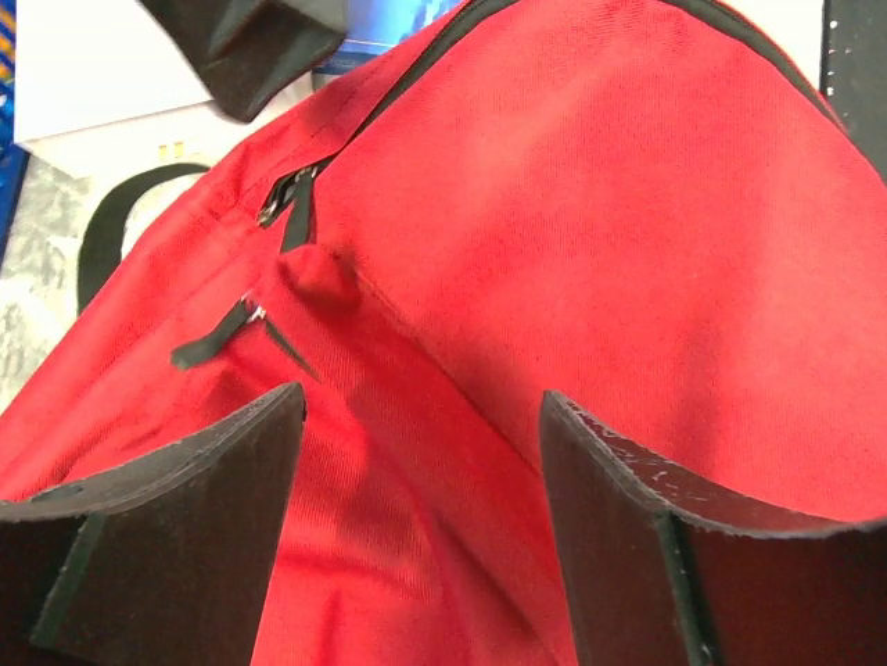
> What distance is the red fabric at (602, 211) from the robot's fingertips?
Around 126 millimetres
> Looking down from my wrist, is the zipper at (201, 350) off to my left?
Yep
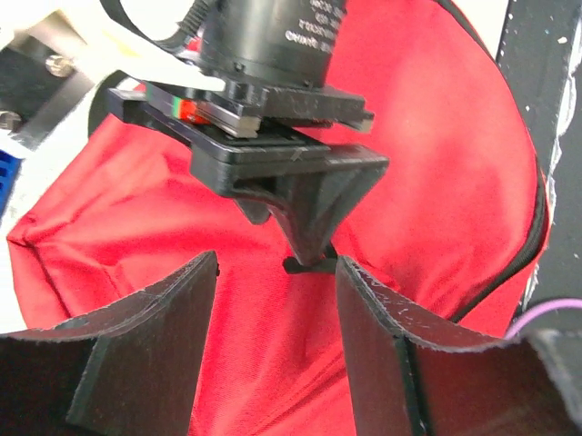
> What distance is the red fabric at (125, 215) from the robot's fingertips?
Around 186 millimetres
